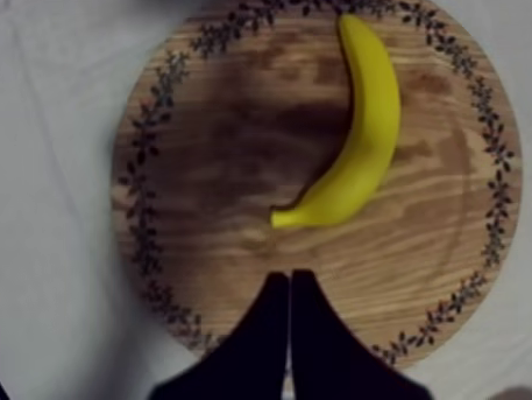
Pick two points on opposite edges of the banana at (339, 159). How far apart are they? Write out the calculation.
True span ≈ 12.7 cm
Edges: (317, 225), (381, 41)
Span in the image = √((381 - 317)² + (225 - 41)²) = 195 px
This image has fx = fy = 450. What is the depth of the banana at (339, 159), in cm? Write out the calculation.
Distance = focal length · true span / span in the image = 450 · 12.7 / 195 = 29.3 cm
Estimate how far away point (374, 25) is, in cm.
30.1
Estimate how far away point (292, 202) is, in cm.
31.1
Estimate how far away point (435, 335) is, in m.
0.335
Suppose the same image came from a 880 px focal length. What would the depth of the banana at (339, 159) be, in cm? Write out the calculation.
Distance = focal length · true span / span in the image = 880 · 12.7 / 195 = 57.3 cm
